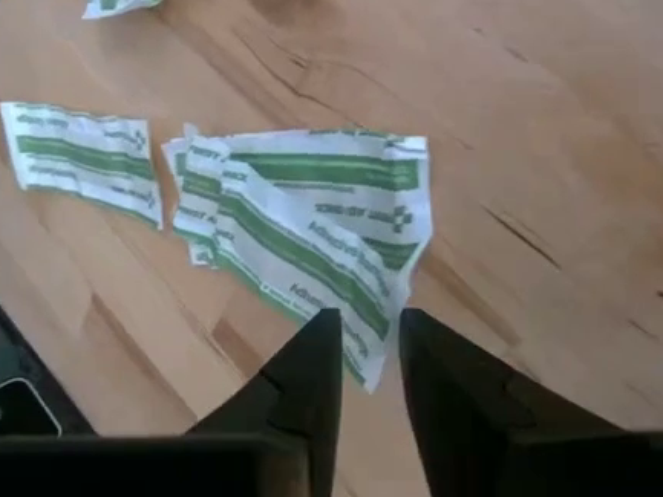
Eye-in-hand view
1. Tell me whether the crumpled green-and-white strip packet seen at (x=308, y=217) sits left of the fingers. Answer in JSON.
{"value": true}
